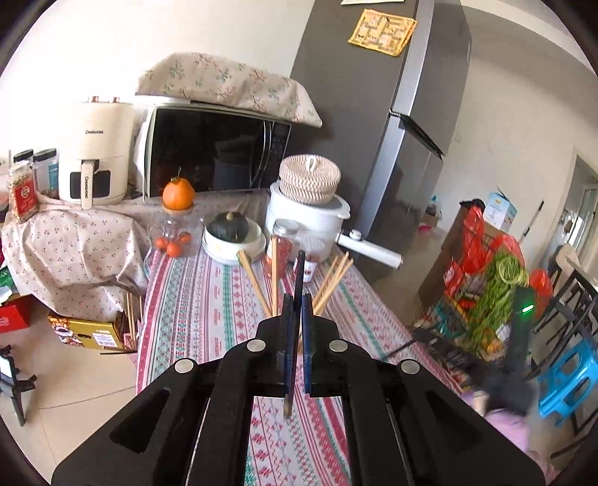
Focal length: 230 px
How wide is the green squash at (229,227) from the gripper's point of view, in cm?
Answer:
~10 cm
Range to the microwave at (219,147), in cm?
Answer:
~58 cm
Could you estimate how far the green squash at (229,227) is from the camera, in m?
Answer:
~0.55 m
